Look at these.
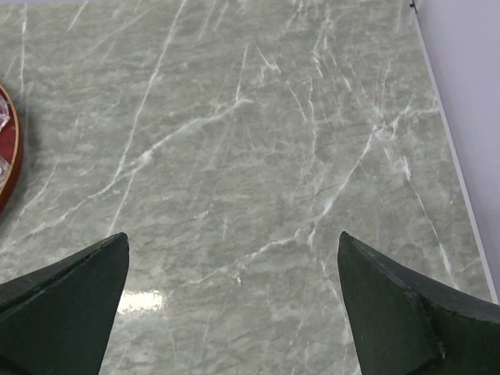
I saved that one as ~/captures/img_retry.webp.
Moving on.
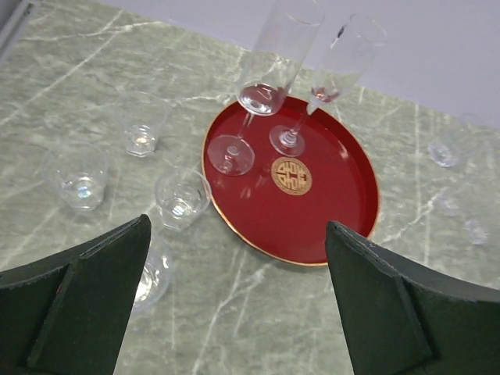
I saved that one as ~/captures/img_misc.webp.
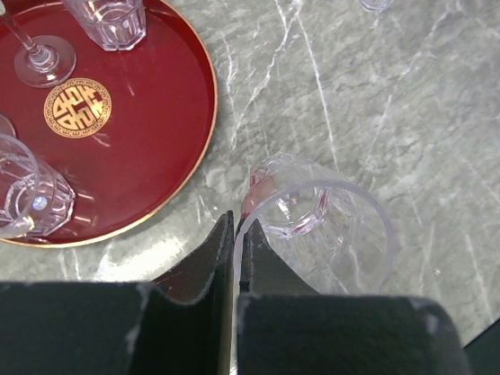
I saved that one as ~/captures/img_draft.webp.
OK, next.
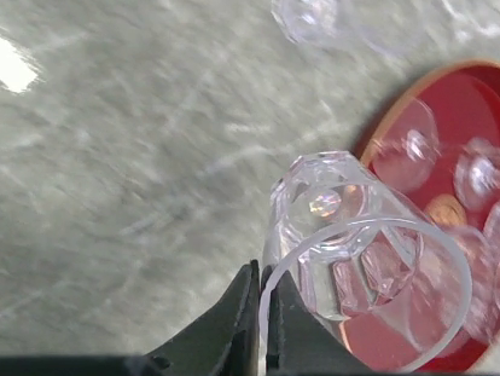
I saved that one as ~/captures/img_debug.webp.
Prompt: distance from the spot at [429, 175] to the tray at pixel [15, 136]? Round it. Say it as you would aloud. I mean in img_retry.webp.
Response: Fifty centimetres

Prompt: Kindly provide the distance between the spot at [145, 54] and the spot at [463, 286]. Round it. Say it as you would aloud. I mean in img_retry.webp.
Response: Forty-eight centimetres

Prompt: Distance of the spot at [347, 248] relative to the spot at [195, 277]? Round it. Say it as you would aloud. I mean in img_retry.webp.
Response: Twenty-seven centimetres

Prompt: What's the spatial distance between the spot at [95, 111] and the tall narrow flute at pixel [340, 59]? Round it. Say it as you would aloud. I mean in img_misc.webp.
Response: Thirty-four centimetres

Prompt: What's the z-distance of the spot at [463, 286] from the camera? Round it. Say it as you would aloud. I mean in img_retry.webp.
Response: Thirty-eight centimetres

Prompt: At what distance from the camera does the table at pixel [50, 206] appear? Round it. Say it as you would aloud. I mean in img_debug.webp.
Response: Twenty-four centimetres

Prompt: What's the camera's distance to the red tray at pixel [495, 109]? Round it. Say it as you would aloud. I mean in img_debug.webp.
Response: Forty-three centimetres

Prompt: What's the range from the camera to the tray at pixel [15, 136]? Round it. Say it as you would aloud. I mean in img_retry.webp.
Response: Forty-five centimetres

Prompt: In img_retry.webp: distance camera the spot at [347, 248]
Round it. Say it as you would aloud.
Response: Thirteen centimetres

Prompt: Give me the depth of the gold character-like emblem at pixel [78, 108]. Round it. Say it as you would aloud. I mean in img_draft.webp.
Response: Thirty-eight centimetres

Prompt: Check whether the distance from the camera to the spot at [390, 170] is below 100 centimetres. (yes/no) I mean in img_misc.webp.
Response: Yes

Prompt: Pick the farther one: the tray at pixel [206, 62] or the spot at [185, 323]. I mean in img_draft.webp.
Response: The tray at pixel [206, 62]

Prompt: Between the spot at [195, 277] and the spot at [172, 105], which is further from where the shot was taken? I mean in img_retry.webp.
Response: The spot at [172, 105]

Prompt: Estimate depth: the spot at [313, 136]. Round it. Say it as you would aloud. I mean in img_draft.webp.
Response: Forty centimetres

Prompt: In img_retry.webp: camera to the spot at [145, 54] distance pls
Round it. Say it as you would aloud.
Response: Fifty centimetres

